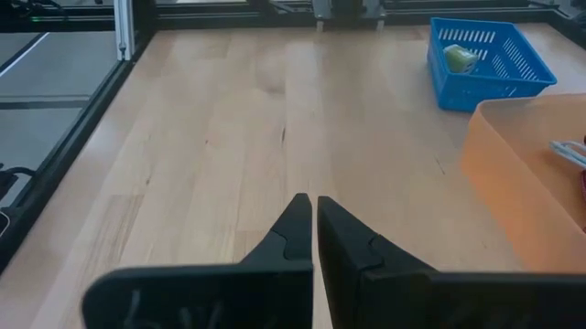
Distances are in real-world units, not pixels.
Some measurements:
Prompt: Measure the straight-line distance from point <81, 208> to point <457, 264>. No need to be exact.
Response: Roughly 33cm

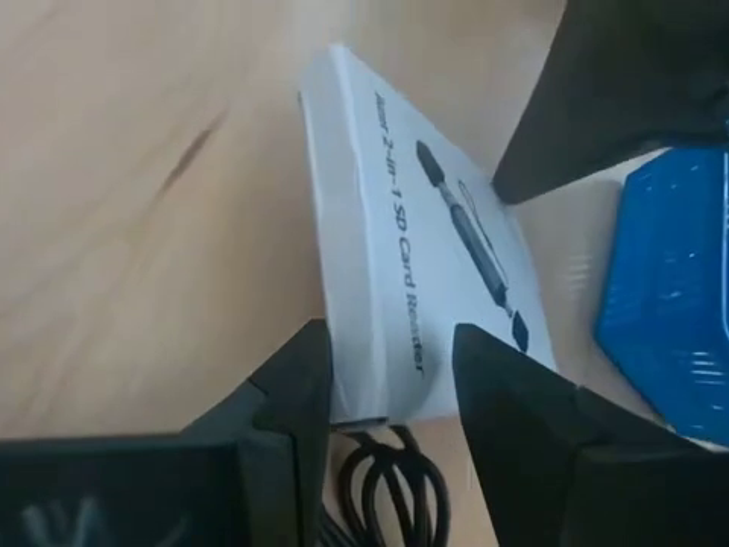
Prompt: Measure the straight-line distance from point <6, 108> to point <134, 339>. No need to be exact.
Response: Roughly 5cm

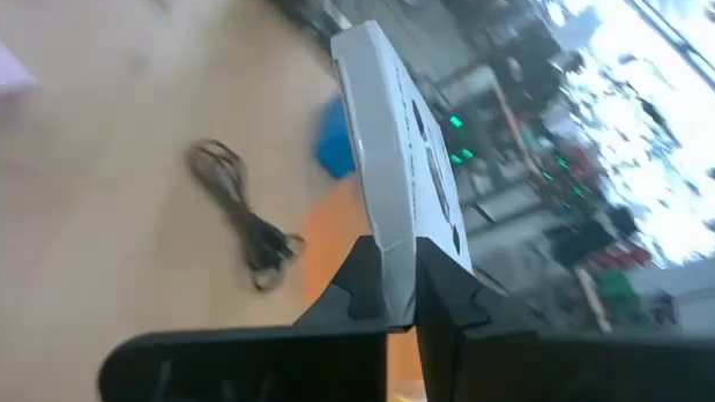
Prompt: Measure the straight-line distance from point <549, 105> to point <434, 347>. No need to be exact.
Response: Roughly 391cm

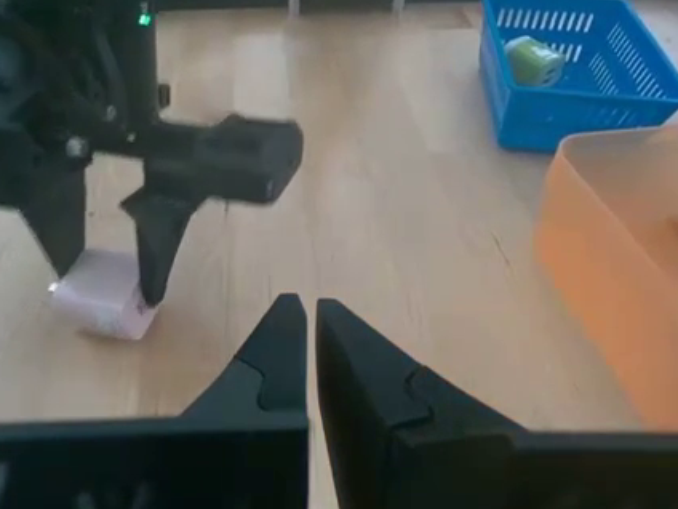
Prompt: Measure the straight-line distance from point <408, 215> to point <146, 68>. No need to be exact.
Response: Roughly 19cm

